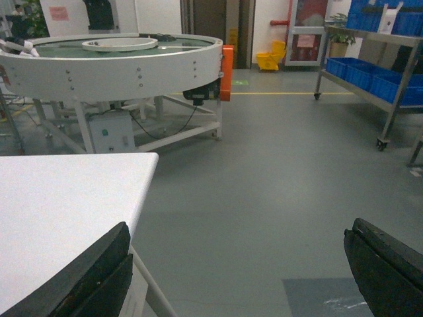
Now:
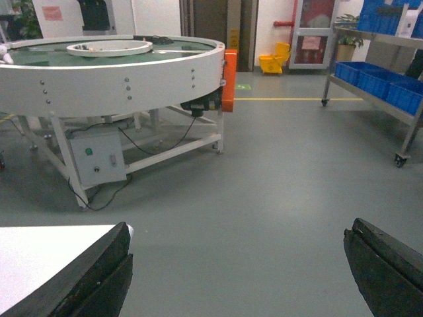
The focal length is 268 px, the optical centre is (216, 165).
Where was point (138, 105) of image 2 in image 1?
[148, 91]
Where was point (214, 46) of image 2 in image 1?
[213, 42]
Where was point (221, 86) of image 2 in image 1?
[219, 77]
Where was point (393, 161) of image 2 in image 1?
[375, 146]
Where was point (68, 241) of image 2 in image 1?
[117, 160]
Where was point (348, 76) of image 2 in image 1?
[337, 71]
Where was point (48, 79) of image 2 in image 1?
[72, 69]
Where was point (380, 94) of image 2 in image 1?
[364, 86]
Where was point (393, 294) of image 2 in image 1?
on the gripper
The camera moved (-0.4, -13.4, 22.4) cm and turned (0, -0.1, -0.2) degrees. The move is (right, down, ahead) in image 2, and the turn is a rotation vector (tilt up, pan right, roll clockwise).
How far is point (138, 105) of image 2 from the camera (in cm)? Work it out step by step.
Match in image 1: (148, 91)
Lens distortion: small
Corrected for the turn = (148, 91) rotated by (0, 0.1, 0.2) degrees = (149, 91)
Parallax in y = 91 - 105 = -14 px
Pixels from centre = 91 - 165 = -74 px
Depth = (focal length · move down - pixels from centre · move ahead) / parallax = (268 · (-13.4) - (-74) · 22.4) / (-14) = (-3591.2 - (-1657.6)) / (-14) = -1933.6 / (-14) = 138.1 cm
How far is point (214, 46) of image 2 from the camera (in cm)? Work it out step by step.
Match in image 1: (213, 42)
Lens distortion: small
Corrected for the turn = (213, 42) rotated by (0, 0.1, 0.2) degrees = (214, 42)
Parallax in y = 42 - 46 = -4 px, too small to triangulate
Depth by eye ≈ 221.3 cm
